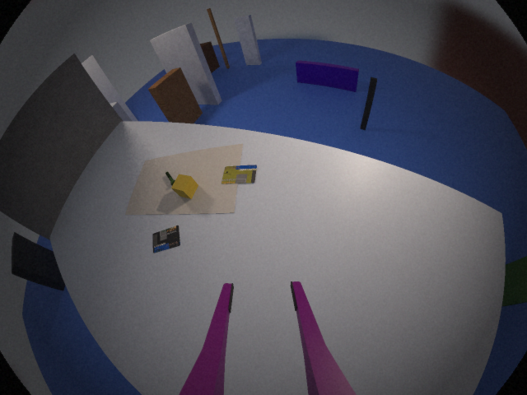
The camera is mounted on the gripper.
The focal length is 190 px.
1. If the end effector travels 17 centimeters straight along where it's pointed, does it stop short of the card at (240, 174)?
yes
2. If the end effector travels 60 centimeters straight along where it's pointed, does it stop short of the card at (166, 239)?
no
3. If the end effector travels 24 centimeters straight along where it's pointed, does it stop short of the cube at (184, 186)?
yes
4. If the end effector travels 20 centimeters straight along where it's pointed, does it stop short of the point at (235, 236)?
yes
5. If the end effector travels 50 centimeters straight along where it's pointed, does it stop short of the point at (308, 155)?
no
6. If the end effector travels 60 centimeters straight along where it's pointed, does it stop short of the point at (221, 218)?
no
